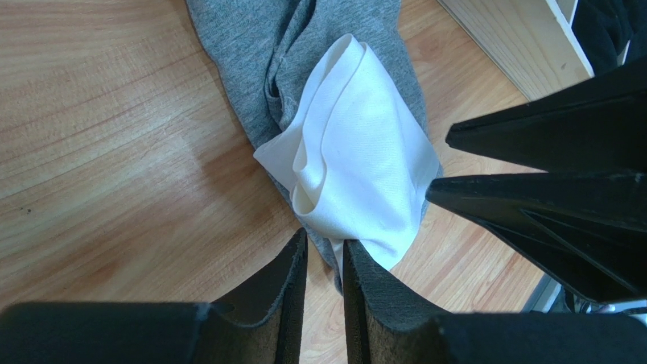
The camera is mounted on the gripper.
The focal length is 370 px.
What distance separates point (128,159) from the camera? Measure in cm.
11.8 centimeters

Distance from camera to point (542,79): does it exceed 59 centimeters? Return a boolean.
False

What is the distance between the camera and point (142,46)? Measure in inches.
4.6 inches

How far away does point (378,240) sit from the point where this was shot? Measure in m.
0.148 meters

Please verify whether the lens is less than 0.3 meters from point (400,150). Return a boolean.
True

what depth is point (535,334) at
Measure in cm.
3.2 centimeters

